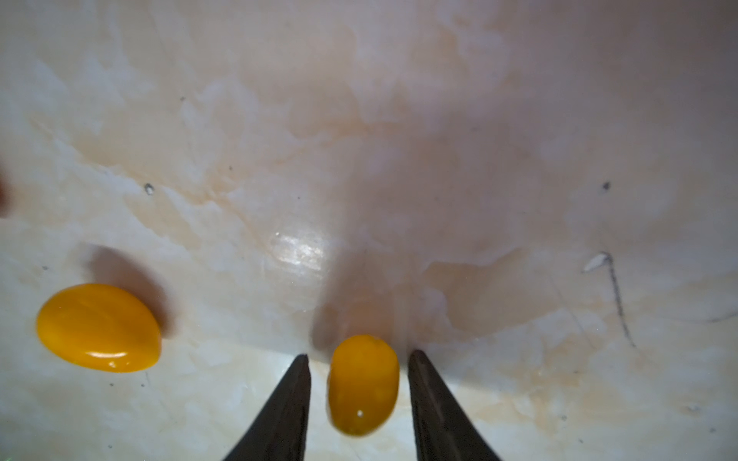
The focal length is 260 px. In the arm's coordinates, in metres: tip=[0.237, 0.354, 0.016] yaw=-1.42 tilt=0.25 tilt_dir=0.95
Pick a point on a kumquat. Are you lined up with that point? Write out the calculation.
Kumquat: pixel (363, 385)
Spot straight below the gripper: (356, 367)
Error right in the image ≈ 0.005 m
Error up in the image ≈ 0.007 m, ignoring height (the point only appears below the landing spot because of the viewpoint)
Image right, in the arm's axes = (cos(yaw), sin(yaw)) = (cos(-1.42), sin(-1.42)) = (0.150, -0.989)
Image up, in the arm's axes = (-sin(yaw), cos(yaw)) = (0.989, 0.150)
Move = error right · image right + error up · image up = 0.005 · (0.150, -0.989) + 0.007 · (0.989, 0.150) = (0.008, -0.004) m
New position = tip + move = (0.237, 0.354) + (0.008, -0.004) = (0.245, 0.350) m
Distance to move = √(0.008² + (-0.004)²) = 0.009 m
Lined up (within 0.02 m)? 0.009 < 0.02, so yes
